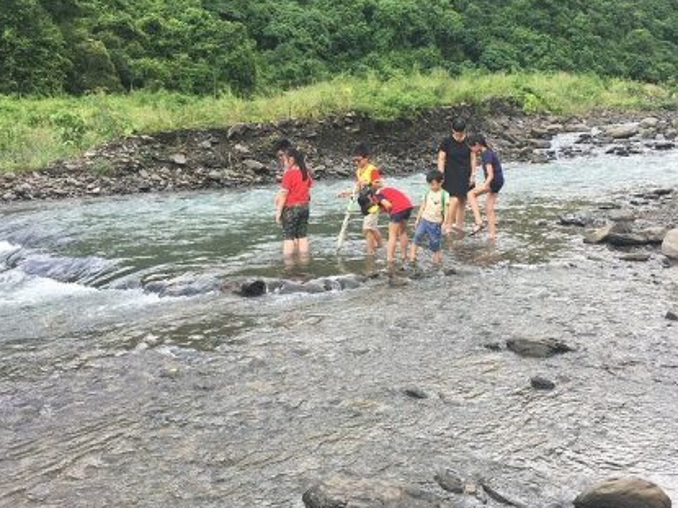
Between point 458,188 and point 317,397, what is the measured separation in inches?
304

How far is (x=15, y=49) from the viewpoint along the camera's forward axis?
32.0 metres

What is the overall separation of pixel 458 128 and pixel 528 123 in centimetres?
2039

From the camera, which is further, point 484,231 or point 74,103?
point 74,103

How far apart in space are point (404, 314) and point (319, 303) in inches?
51.2

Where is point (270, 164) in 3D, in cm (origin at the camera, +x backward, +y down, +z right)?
(-2311, -269, -204)

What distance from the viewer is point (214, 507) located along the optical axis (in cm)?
534

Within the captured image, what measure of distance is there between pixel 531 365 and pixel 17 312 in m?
6.91

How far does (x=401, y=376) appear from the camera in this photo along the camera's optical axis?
7523 millimetres

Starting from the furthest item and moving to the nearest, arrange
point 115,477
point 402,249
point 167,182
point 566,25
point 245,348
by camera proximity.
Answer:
1. point 566,25
2. point 167,182
3. point 402,249
4. point 245,348
5. point 115,477

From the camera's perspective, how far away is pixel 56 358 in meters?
8.48

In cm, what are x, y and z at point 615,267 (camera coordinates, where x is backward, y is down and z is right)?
(-1140, 20, 417)

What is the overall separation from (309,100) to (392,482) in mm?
20881

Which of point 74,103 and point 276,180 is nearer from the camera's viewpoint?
point 276,180

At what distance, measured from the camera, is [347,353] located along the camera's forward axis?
27.1 feet

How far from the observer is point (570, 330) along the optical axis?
862 centimetres

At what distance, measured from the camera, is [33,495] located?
5.60 meters

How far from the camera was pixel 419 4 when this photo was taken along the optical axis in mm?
57480

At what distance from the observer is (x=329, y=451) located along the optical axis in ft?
19.8

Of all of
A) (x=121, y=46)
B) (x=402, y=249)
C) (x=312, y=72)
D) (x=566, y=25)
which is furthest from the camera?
(x=566, y=25)

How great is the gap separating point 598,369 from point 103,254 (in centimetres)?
925

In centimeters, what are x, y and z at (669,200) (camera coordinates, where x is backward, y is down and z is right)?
(-1687, -121, 743)

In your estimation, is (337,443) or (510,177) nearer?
(337,443)
